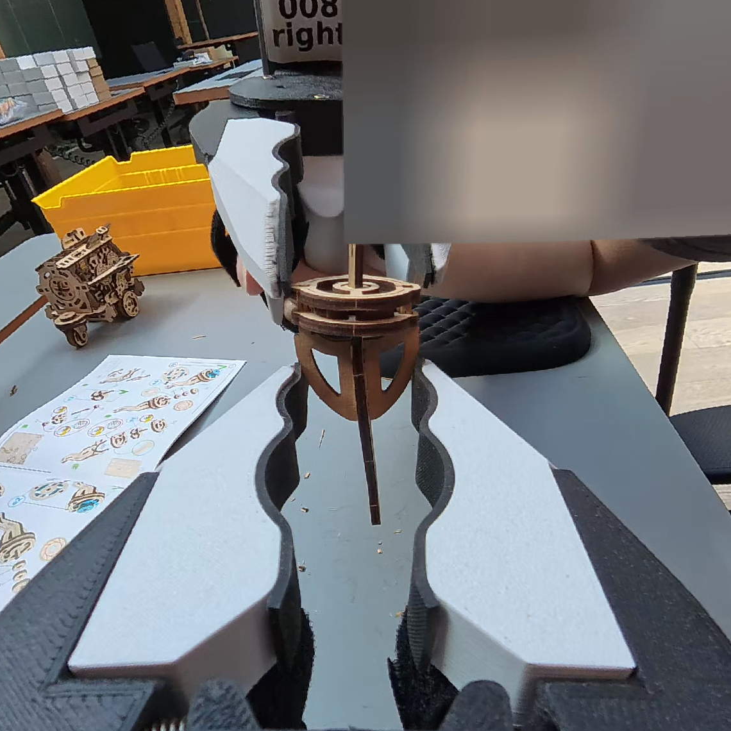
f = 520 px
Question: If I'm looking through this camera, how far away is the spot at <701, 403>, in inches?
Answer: 55.5 in

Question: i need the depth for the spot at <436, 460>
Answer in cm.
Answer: 9.8 cm

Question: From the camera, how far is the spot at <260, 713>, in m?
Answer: 0.199 m

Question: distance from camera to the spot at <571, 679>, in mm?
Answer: 59 mm

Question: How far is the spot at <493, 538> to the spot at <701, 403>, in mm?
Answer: 1610 mm

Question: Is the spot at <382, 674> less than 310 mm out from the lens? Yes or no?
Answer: yes

